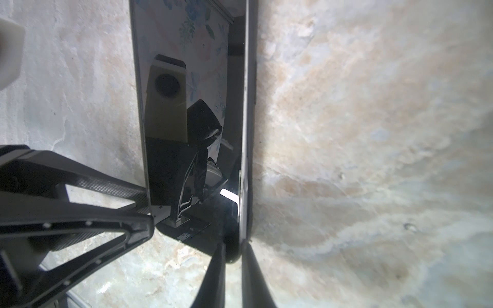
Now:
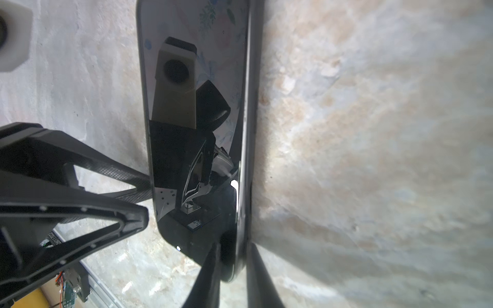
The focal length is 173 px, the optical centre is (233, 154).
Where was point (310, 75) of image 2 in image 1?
[288, 37]
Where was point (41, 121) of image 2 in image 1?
[11, 127]
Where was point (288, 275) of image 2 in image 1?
[284, 241]
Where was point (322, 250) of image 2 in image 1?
[314, 206]
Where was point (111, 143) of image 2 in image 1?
[94, 137]
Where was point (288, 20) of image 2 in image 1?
out of view
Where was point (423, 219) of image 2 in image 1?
[397, 154]
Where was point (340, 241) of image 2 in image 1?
[329, 193]
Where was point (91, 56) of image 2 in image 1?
[70, 49]
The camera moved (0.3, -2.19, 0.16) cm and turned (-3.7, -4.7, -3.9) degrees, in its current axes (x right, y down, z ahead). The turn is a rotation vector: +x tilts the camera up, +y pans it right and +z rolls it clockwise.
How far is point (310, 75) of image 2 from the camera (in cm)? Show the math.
Match in image 1: (288, 37)
Lens distortion: small, but non-square pixels can throw off triangulation
Depth ≈ 7.1 cm
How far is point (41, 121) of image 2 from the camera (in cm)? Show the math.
Match in image 1: (11, 127)
Lens distortion: small
Without the rotation = (11, 127) rotated by (3.7, 4.7, 3.9) degrees = (45, 105)
Shift in y = 105 - 121 = -16 px
Pixels from centre = 105 - 154 = -49 px
Depth = (focal length × move down - pixels from centre × move ahead) / shift = (173 × (-2.19) - (-49) × 0.16) / (-16) = (-378.87 - (-7.84)) / (-16) = -371.03 / (-16) = 23.2 cm
